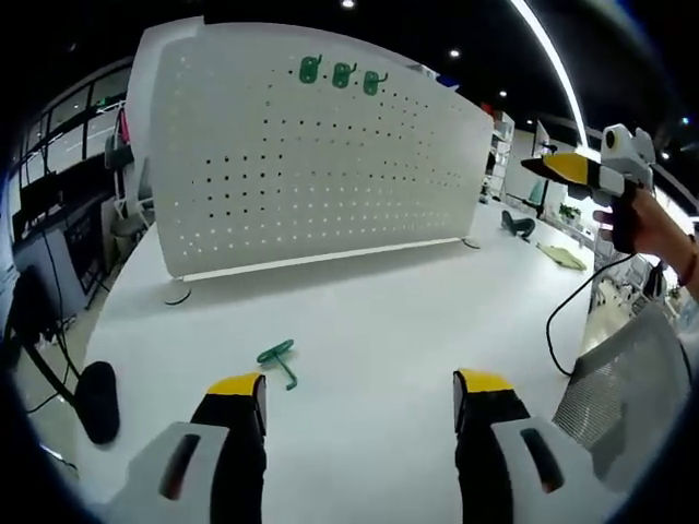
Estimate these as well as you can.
Query: checking depth order, the point at [235, 320] or the point at [366, 441] nearer the camera?
Result: point at [366, 441]
Query: Estimate the camera's range to the point at [494, 266]. (in inches) Digits only.
Result: 19.1
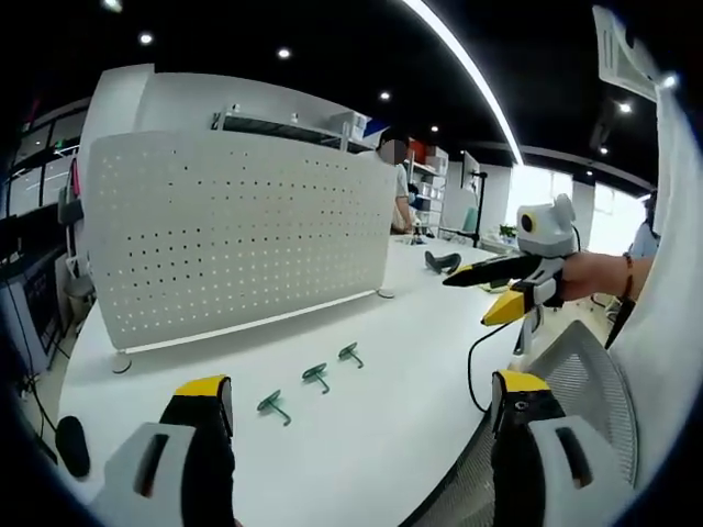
Query: checking depth order, the point at [242, 103] or the point at [227, 302] nearer the camera?
Result: point at [227, 302]
Query: Estimate the camera's range to the point at [413, 452]. (in inches) Digits only.
Result: 8.1
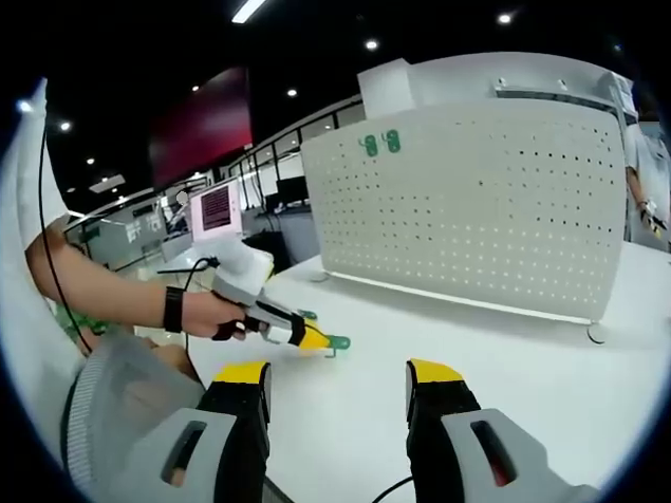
Query: checking depth order, the point at [490, 138] or the point at [304, 163] nearer the camera?
Result: point at [490, 138]
Query: Estimate the camera's range to the point at [321, 269]. (in inches) Digits only.
Result: 26.5
